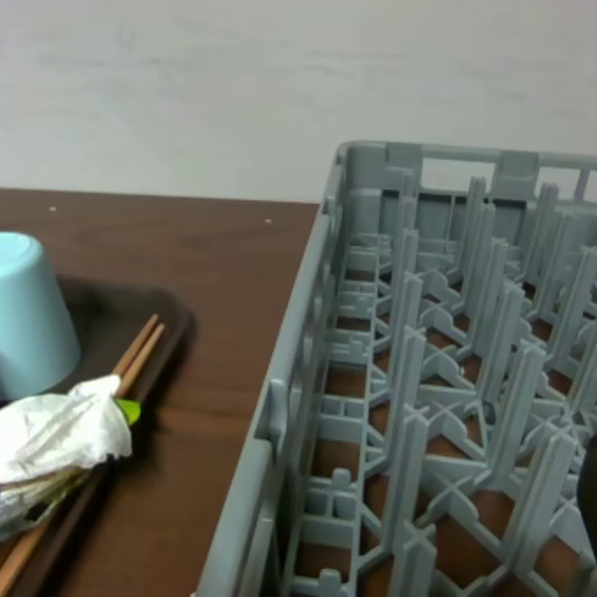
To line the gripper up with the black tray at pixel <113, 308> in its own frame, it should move 0.135m to the left and 0.127m down.
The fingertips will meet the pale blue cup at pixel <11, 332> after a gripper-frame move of 0.160m to the left, 0.091m down and 0.209m forward.
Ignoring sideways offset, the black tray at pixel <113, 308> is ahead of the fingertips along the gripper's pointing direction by 0.307m.
